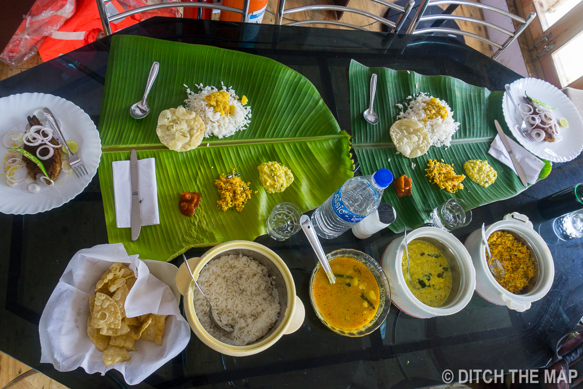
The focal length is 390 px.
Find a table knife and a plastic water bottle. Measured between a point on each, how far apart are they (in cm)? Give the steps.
Table knife: at (135, 196), depth: about 89.0 cm
Plastic water bottle: at (350, 203), depth: about 91.7 cm
Offset across the image: about 50.2 cm
Depth offset = 91.7 - 89.0 = 2.7 cm
Total distance = sqrt(offset across the image^2 + depth offset^2) = sqrt(50.2^2 + 2.7^2) = 50.3 cm
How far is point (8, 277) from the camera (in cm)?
82.7
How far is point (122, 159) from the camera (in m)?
0.908
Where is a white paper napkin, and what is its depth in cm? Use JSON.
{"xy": [75, 313], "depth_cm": 73.6}
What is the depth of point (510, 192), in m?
1.092
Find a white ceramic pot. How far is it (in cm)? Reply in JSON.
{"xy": [283, 287], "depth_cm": 79.2}
